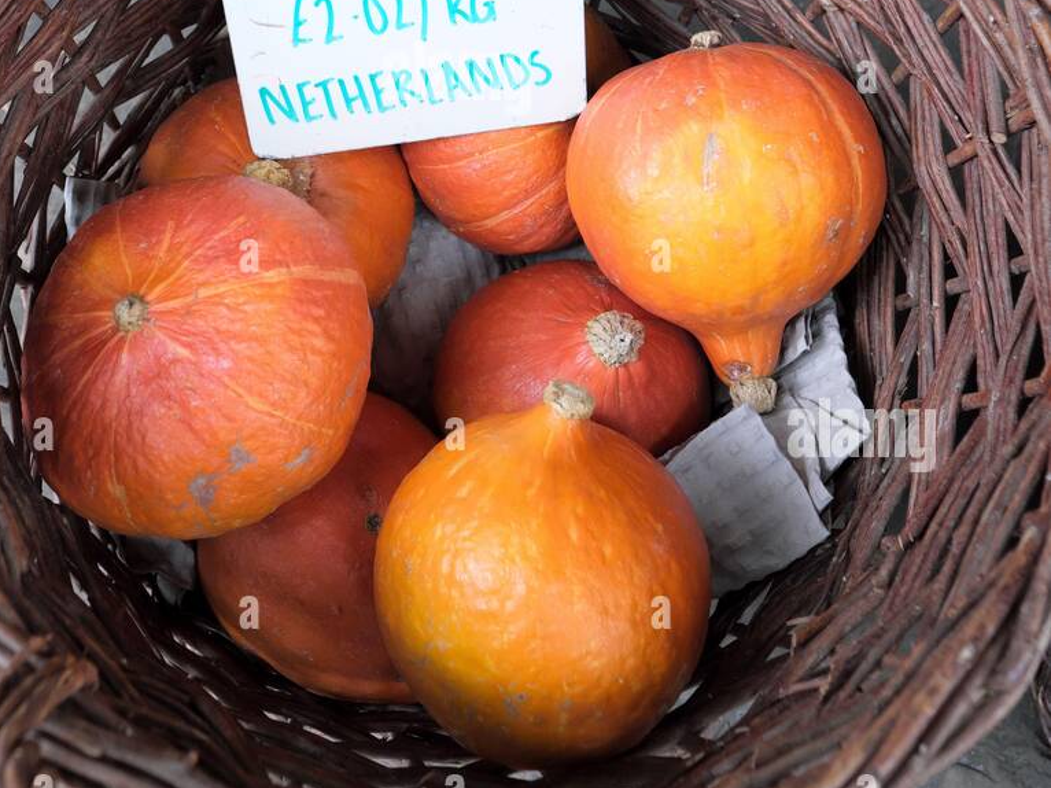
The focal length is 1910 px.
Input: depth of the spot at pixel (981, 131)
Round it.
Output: The spot at pixel (981, 131) sits about 84 cm away.
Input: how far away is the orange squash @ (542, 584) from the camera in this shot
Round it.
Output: 76 cm or so.
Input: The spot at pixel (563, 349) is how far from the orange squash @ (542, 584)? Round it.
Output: Somewhere around 16 cm.
